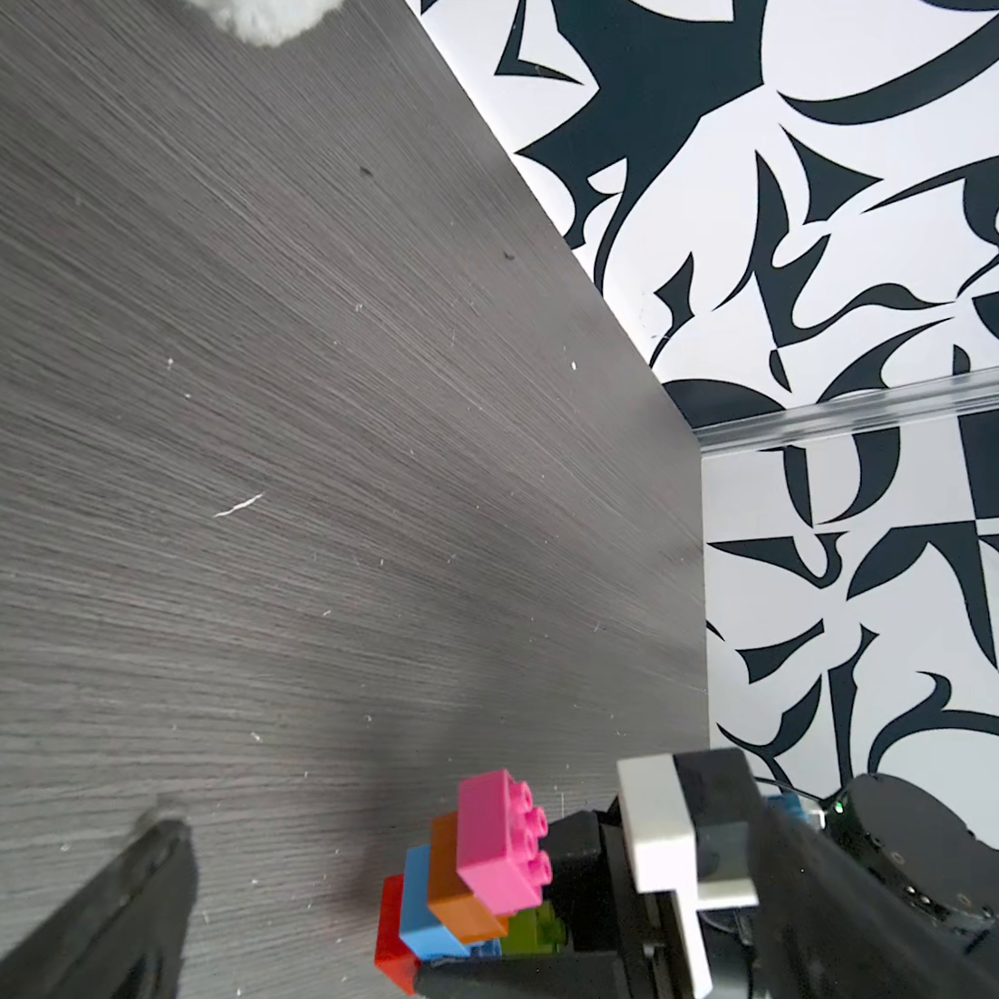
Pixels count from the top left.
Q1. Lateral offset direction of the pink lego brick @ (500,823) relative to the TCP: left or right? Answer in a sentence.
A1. To reach the pink lego brick @ (500,823), the hand has to go right.

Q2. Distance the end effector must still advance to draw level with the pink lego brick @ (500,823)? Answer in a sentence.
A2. Depth-wise, along the approach, the pink lego brick @ (500,823) lies in front of the fingers by 81 mm.

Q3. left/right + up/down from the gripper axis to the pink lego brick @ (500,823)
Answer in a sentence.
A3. The sideways and vertical offset from the gripper's axis to the pink lego brick @ (500,823) is 12 mm to the right and 99 mm down.

